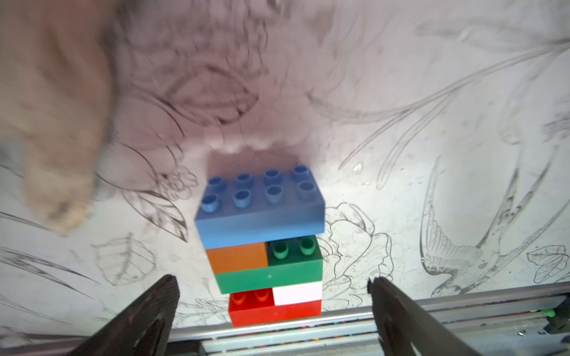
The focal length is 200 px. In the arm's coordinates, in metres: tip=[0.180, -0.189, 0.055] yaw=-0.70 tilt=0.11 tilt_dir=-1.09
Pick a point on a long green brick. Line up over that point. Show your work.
Long green brick: pixel (299, 268)
Going straight down, the gripper lands at: (272, 248)
Gap right in the image ~ 0.016 m
Gap up in the image ~ -0.013 m
Image right, in the arm's axes = (cos(yaw), sin(yaw)) = (cos(-0.70), sin(-0.70)) = (0.765, -0.644)
Image up, in the arm's axes = (-sin(yaw), cos(yaw)) = (0.644, 0.765)
Move = gap right * image right + gap up * image up = 0.016 * (0.765, -0.644) + (-0.013) * (0.644, 0.765) = (0.004, -0.020) m
Goal = tip + move = (0.180, -0.189) + (0.004, -0.020) = (0.184, -0.209) m
Length of the move = sqrt(0.004**2 + (-0.020)**2) = 0.02040 m
Lined up before moving (within 0.02 m)? 0.02040 >= 0.02, so no
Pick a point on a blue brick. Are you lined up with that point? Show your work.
Blue brick: pixel (228, 225)
Going straight down, the gripper lands at: (272, 248)
Gap right in the image ~ -0.022 m
Gap up in the image ~ 0.021 m
Image right, in the arm's axes = (cos(yaw), sin(yaw)) = (cos(-0.70), sin(-0.70)) = (0.765, -0.644)
Image up, in the arm's axes = (-sin(yaw), cos(yaw)) = (0.644, 0.765)
Move = gap right * image right + gap up * image up = -0.022 * (0.765, -0.644) + 0.021 * (0.644, 0.765) = (-0.003, 0.030) m
Goal = tip + move = (0.180, -0.189) + (-0.003, 0.030) = (0.177, -0.159) m
Length of the move = sqrt((-0.003)**2 + 0.030**2) = 0.030 m
Lined up (within 0.02 m)? 0.030 >= 0.02, so no
